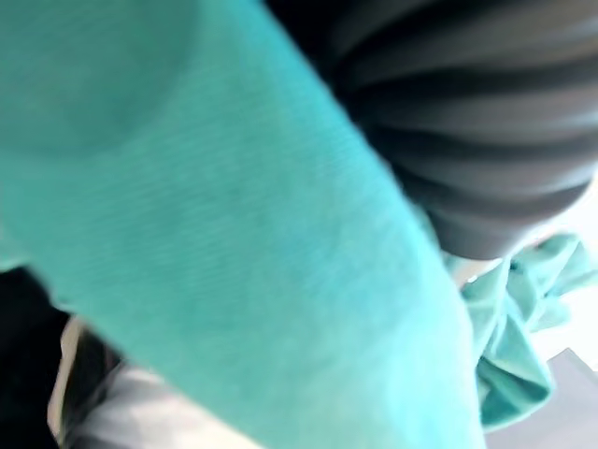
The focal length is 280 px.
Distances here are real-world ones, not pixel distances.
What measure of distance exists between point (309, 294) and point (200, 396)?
0.036m

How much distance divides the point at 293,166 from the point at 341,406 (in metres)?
0.060

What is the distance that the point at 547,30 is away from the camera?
0.160ft

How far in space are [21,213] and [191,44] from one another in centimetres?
4.1

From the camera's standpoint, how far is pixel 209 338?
0.063m

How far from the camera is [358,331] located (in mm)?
69

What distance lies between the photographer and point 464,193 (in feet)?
0.224

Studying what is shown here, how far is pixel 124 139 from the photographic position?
0.167ft

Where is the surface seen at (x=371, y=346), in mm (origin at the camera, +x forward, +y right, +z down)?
(70, 16, 28)

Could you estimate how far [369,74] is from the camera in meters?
0.070

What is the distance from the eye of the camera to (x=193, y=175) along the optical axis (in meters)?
0.055

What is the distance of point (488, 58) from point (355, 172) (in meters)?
0.037

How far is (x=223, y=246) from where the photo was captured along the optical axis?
5.9 centimetres

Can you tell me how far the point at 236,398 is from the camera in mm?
68

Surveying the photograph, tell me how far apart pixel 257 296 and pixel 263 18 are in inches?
2.10

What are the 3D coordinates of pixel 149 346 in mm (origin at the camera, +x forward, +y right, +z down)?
(64, -36, 26)

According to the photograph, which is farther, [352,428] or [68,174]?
[352,428]

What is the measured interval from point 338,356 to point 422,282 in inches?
1.11

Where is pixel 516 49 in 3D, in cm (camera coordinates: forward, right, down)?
(5.3, 3.9, -3.5)
